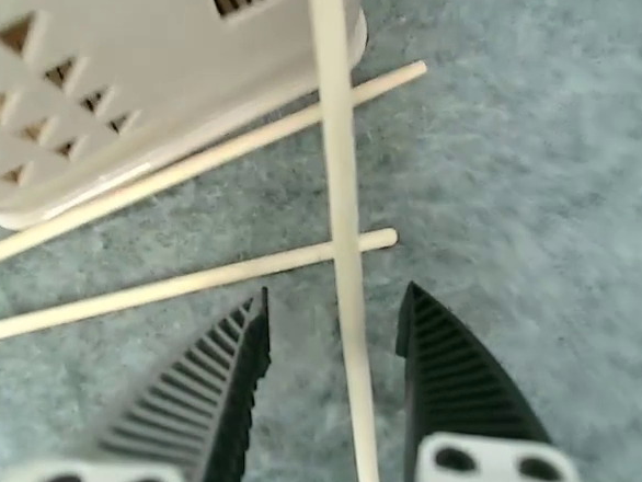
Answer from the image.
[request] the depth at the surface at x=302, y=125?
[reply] About 15.5 centimetres.
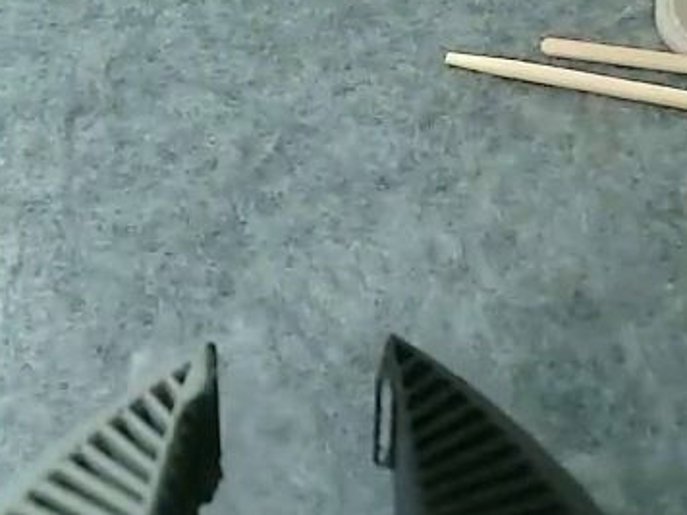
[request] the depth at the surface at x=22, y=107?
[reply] About 24.4 centimetres.
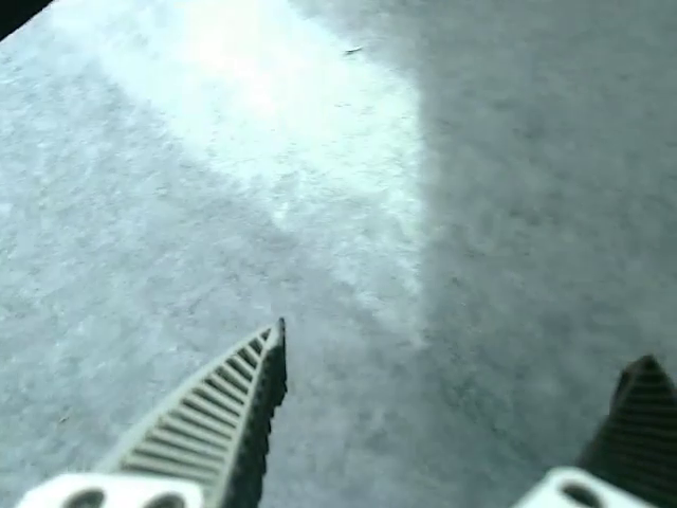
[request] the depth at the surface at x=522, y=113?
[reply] About 26.2 centimetres.
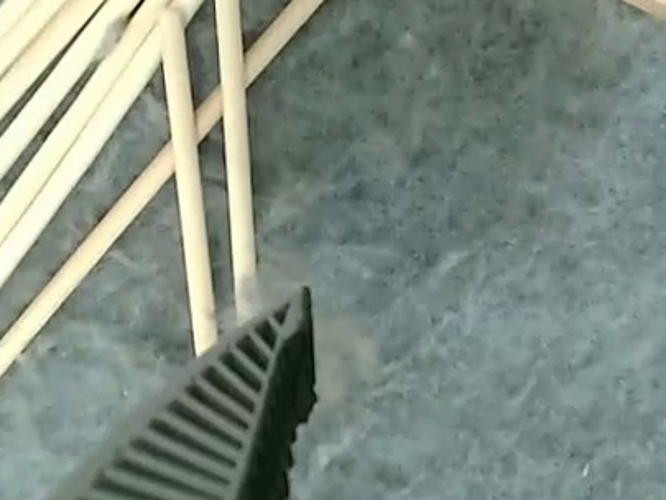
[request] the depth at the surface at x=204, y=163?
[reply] About 17.4 centimetres.
